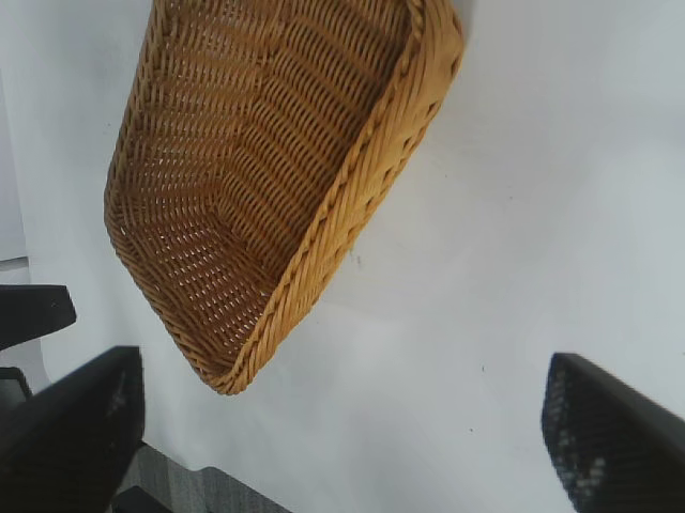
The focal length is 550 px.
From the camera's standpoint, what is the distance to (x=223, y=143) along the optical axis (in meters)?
0.407

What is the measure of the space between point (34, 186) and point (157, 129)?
0.413 metres

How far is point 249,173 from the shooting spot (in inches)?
16.09

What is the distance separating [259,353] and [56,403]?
23.7 centimetres

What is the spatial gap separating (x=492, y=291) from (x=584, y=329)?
2.00 inches

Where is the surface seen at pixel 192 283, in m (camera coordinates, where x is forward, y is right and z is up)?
(0.395, -0.117, -0.024)

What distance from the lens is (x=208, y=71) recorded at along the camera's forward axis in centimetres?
35.9

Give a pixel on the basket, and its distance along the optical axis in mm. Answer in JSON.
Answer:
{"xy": [289, 182], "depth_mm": 385}

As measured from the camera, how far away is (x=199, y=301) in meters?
0.389

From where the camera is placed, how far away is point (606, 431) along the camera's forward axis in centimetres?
9.7

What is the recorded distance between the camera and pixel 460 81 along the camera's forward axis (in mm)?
297

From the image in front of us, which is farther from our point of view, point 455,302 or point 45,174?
point 45,174

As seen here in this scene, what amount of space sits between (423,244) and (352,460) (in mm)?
187

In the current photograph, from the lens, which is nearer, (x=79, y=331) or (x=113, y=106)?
(x=113, y=106)

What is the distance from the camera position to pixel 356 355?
384 millimetres

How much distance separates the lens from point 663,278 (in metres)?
0.256

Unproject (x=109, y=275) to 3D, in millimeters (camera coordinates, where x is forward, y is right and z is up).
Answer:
(606, -271, -27)

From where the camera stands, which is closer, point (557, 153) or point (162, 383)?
point (557, 153)
